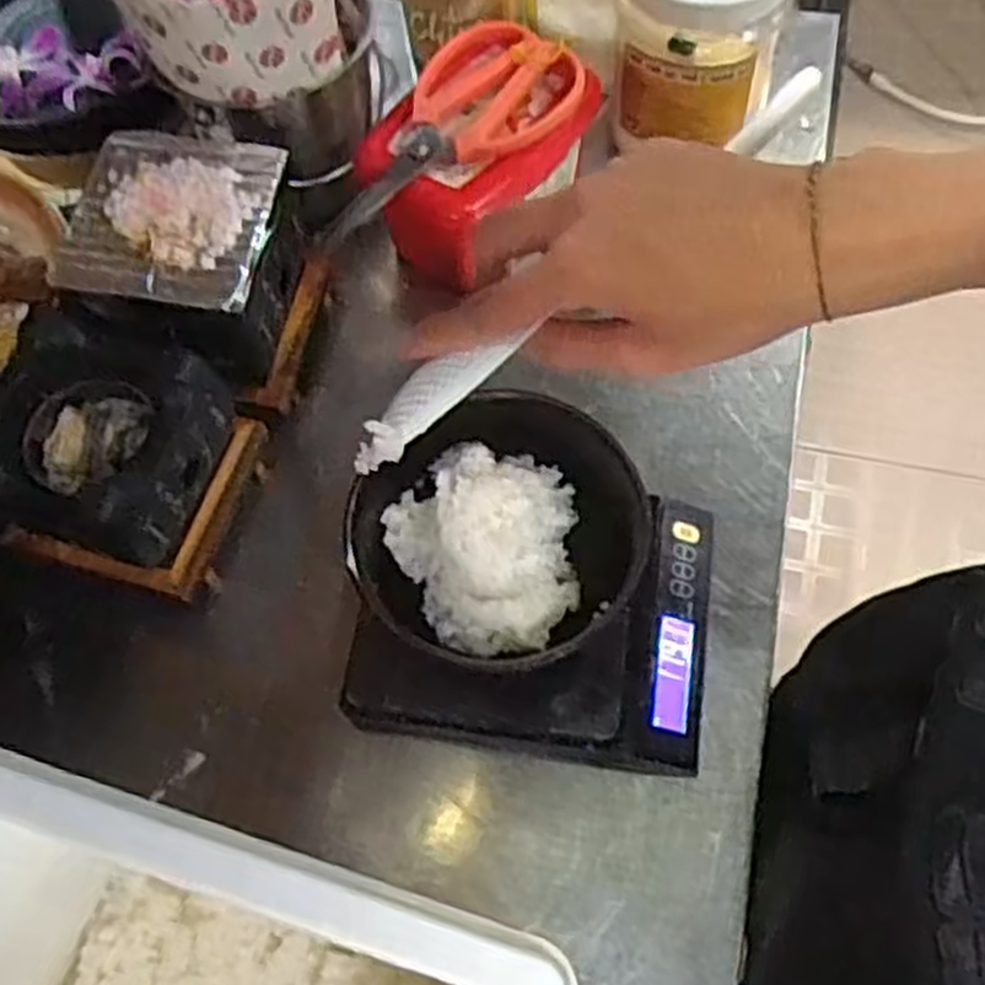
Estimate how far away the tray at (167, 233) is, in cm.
57.7
